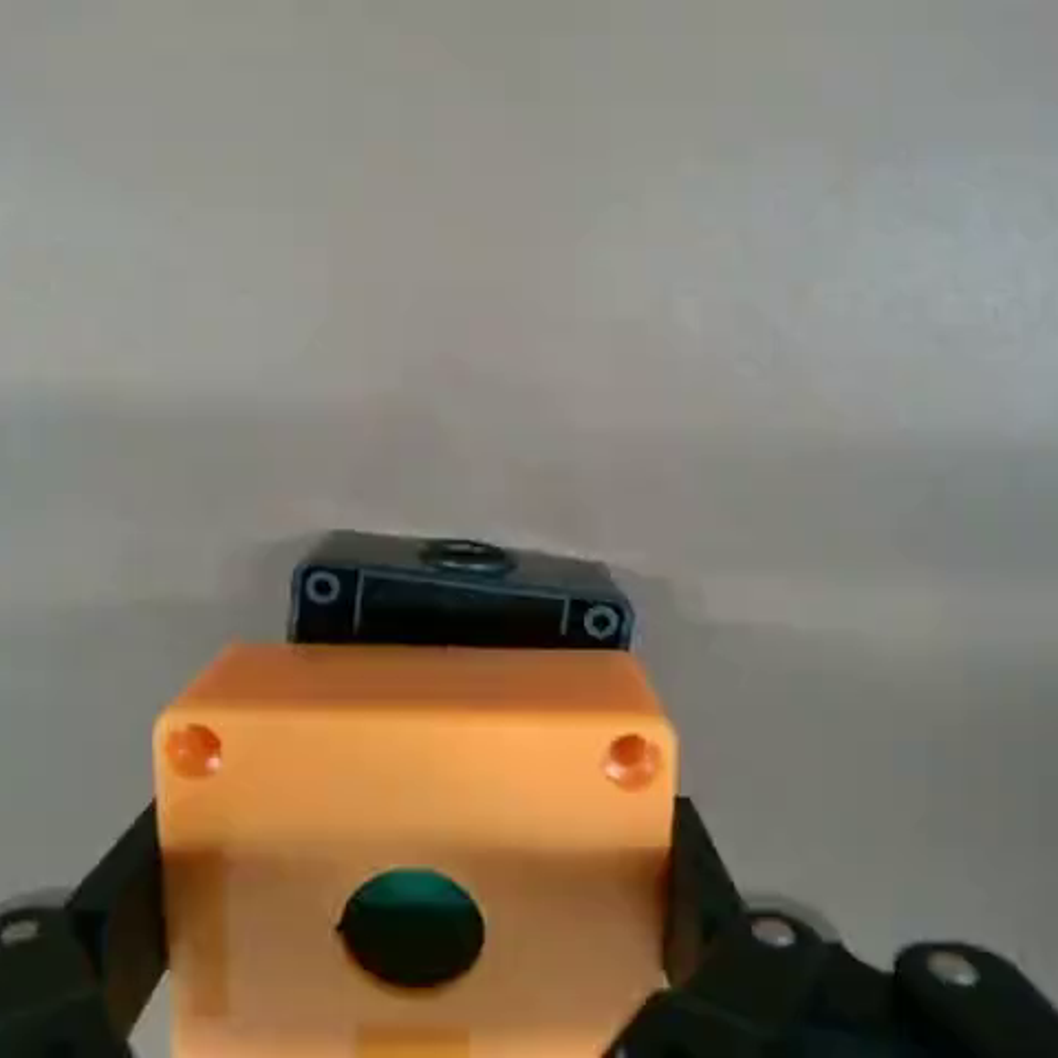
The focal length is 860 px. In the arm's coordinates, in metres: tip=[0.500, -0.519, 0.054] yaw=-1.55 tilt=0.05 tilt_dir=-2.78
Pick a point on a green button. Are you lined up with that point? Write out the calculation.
Green button: pixel (415, 922)
Going straight down, the gripper lands at: (428, 818)
Error right in the picture ≈ -0.001 m
Error up in the picture ≈ -0.002 m
Picture right, in the arm's axes = (cos(yaw), sin(yaw)) = (cos(-1.55), sin(-1.55)) = (0.021, -1.000)
Picture up, in the arm's axes = (-sin(yaw), cos(yaw)) = (1.000, 0.021)
Move = error right * picture right + error up * picture up = -0.001 * (0.021, -1.000) + (-0.002) * (1.000, 0.021) = (-0.002, 0.001) m
Target = tip + move = (0.500, -0.519) + (-0.002, 0.001) = (0.498, -0.518) m
Distance to move = sqrt((-0.002)^2 + 0.001^2) = 0.002 m
Lined up (within 0.02 m)? 0.002 < 0.02, so yes
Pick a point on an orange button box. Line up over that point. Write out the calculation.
Orange button box: pixel (415, 739)
Going straight down, the gripper lands at: (428, 818)
Error right in the picture ≈ 0.000 m
Error up in the picture ≈ 0.028 m
Picture right, in the arm's axes = (cos(yaw), sin(yaw)) = (cos(-1.55), sin(-1.55)) = (0.021, -1.000)
Picture up, in the arm's axes = (-sin(yaw), cos(yaw)) = (1.000, 0.021)
Move = error right * picture right + error up * picture up = 0.000 * (0.021, -1.000) + 0.028 * (1.000, 0.021) = (0.028, 0.001) m
Target = tip + move = (0.500, -0.519) + (0.028, 0.001) = (0.528, -0.518) m
Distance to move = sqrt(0.028^2 + 0.001^2) = 0.028 m
Lined up before moving (within 0.02 m)? 0.028 >= 0.02, so no
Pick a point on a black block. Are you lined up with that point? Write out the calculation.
Black block: pixel (459, 598)
Going straight down, the gripper lands at: (428, 818)
Error right in the picture ≈ 0.006 m
Error up in the picture ≈ 0.036 m
Picture right, in the arm's axes = (cos(yaw), sin(yaw)) = (cos(-1.55), sin(-1.55)) = (0.021, -1.000)
Picture up, in the arm's axes = (-sin(yaw), cos(yaw)) = (1.000, 0.021)
Move = error right * picture right + error up * picture up = 0.006 * (0.021, -1.000) + 0.036 * (1.000, 0.021) = (0.036, -0.005) m
Target = tip + move = (0.500, -0.519) + (0.036, -0.005) = (0.536, -0.524) m
Distance to move = sqrt(0.036^2 + (-0.005)^2) = 0.036 m
Lined up (within 0.02 m)? 0.036 >= 0.02, so no
